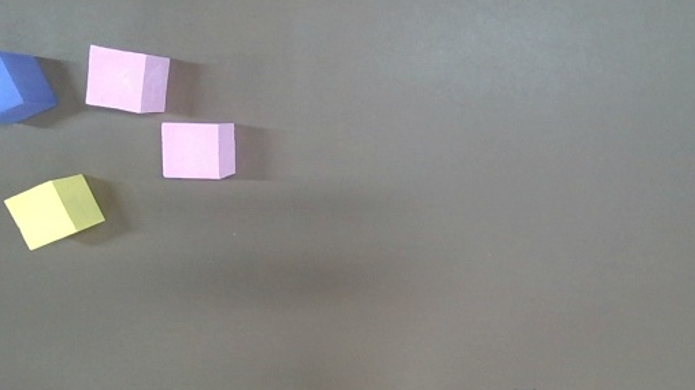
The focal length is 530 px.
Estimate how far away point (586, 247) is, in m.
0.641
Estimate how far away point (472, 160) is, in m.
0.624
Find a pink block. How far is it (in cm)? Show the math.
Position in the image: (126, 80)
Opposite edges: (122, 110), (131, 52)
Span in the image = √((131 - 122)² + (110 - 52)²) = 59 px
Actual span ≈ 6.2 cm
Depth = focal length · actual span / span in the image = 530 · 6.2 / 59 = 55.7 cm
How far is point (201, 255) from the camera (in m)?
0.654
